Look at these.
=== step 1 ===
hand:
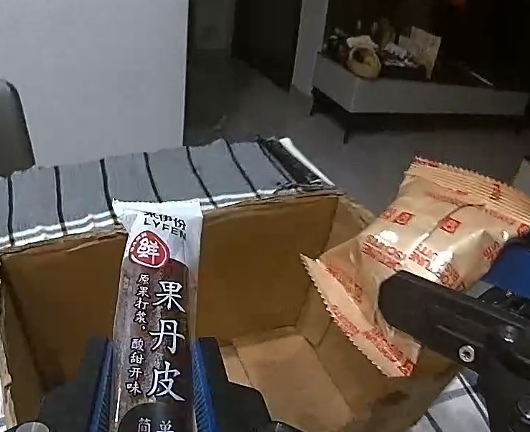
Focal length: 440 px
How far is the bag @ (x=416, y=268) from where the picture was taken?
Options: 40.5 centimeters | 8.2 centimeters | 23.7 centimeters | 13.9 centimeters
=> 13.9 centimeters
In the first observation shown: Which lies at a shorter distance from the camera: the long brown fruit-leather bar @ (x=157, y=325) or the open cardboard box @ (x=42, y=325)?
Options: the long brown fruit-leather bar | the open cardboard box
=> the long brown fruit-leather bar
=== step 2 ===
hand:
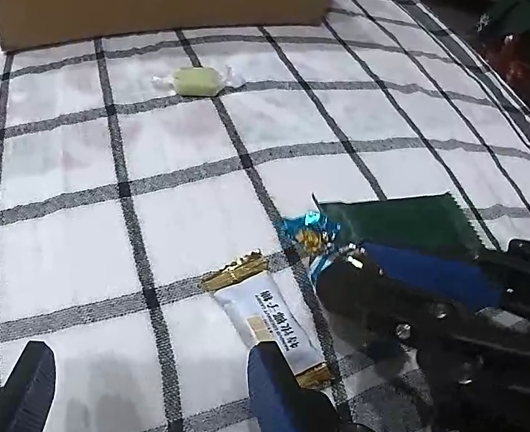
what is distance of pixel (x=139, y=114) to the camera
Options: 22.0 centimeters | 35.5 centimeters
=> 22.0 centimeters
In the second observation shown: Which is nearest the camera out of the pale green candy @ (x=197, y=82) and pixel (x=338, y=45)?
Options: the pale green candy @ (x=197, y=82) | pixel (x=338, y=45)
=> the pale green candy @ (x=197, y=82)
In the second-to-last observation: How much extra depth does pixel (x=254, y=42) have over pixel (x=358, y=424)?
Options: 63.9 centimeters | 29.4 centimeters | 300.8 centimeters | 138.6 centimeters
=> 300.8 centimeters
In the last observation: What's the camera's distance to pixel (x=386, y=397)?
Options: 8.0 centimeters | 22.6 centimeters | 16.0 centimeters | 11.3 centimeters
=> 16.0 centimeters
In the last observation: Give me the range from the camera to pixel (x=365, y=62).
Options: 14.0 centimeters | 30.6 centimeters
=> 30.6 centimeters
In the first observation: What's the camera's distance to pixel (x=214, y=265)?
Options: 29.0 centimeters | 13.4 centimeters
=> 29.0 centimeters
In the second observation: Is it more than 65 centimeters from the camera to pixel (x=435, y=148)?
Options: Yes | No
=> No
